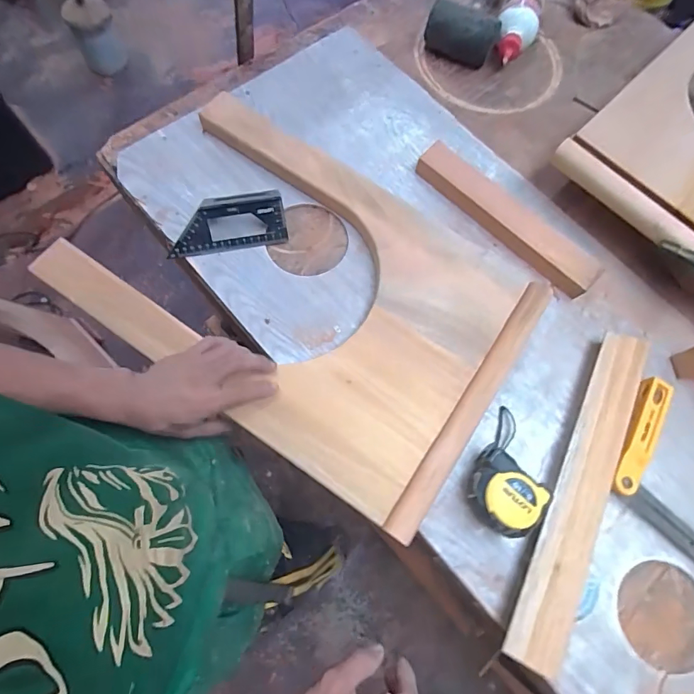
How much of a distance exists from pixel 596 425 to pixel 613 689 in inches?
10.90

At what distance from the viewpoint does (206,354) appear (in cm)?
48.8

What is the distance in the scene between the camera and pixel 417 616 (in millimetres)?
1165

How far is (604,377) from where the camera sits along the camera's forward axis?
1.765 feet

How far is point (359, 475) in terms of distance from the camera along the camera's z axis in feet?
1.580

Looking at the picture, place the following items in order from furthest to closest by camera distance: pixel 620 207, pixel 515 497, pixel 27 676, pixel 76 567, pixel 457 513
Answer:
pixel 620 207 > pixel 457 513 > pixel 515 497 > pixel 76 567 > pixel 27 676

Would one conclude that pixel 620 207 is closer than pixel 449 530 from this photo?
No

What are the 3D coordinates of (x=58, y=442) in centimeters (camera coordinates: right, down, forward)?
(-23.2, 7.6, 34.4)

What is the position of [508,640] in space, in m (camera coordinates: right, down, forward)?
(0.166, 0.301, 0.440)

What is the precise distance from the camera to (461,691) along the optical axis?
115.5 centimetres

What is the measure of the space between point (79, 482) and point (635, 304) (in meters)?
0.697

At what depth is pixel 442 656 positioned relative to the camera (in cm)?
114.6

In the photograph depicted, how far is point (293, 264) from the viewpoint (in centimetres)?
60.3

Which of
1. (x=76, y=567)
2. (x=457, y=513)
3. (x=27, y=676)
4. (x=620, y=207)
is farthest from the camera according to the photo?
(x=620, y=207)

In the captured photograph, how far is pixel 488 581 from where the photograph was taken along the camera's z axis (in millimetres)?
488

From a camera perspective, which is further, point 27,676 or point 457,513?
point 457,513

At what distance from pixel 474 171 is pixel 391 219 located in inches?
7.29

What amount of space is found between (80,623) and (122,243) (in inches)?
67.49

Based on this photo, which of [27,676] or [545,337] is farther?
[545,337]

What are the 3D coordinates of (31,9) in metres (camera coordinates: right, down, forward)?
(-1.501, -1.606, 2.037)

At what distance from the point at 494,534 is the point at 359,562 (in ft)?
2.707

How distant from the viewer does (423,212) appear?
61.4cm

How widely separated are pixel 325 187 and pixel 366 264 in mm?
126
